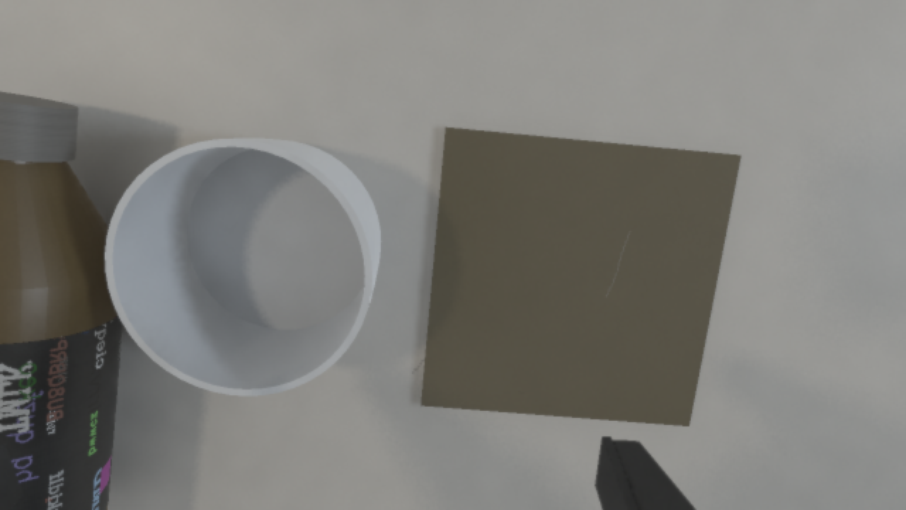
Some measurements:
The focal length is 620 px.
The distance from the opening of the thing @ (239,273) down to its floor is 40 mm.
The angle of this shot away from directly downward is 13°.
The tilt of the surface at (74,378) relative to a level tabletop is 67°.
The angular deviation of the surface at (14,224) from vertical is 41°.
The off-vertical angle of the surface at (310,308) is 90°.
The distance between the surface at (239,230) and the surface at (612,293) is 116 mm.
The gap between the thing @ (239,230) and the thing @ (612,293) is 16 mm.
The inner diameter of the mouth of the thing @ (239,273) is 60 mm.
